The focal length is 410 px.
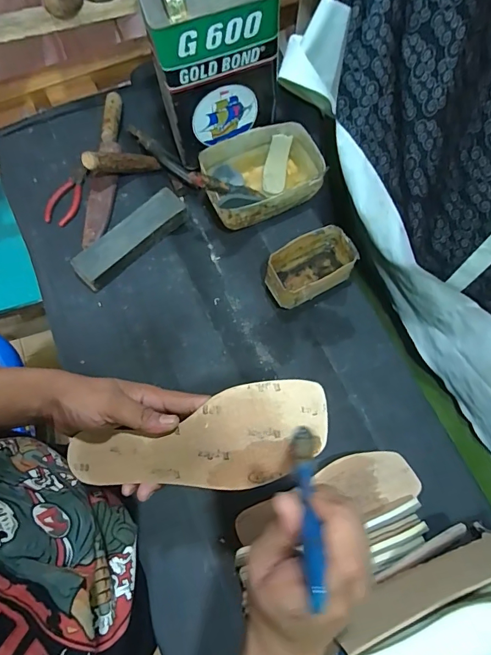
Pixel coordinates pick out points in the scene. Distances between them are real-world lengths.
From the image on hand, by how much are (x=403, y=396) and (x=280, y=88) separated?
60.9cm

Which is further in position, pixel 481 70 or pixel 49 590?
pixel 481 70

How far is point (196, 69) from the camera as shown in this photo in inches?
22.85

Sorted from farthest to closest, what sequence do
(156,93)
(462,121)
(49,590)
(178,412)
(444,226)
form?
(156,93), (444,226), (462,121), (178,412), (49,590)

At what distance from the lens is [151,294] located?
0.652 meters

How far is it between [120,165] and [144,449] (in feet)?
1.630

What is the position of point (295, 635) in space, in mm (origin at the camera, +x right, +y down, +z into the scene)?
(31, 195, 240)

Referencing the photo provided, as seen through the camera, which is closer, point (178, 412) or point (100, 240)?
point (178, 412)

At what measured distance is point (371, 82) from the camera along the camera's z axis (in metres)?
0.770

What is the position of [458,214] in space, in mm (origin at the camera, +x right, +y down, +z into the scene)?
(303, -154, 616)

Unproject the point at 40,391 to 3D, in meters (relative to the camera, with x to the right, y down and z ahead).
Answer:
(-0.184, 0.061, 0.362)

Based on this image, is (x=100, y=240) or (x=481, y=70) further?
(x=100, y=240)

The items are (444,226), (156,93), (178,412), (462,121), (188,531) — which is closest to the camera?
(178,412)

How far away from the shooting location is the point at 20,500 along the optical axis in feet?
1.048

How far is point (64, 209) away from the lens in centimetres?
69.8

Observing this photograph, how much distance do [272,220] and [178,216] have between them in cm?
15.3

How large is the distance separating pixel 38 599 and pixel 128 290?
0.467 meters

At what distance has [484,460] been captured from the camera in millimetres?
831

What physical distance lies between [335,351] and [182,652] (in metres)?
0.446

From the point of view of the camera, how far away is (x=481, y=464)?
0.829 metres

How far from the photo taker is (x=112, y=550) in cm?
36.8

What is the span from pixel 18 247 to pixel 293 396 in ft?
2.961

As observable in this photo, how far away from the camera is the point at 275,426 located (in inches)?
13.32
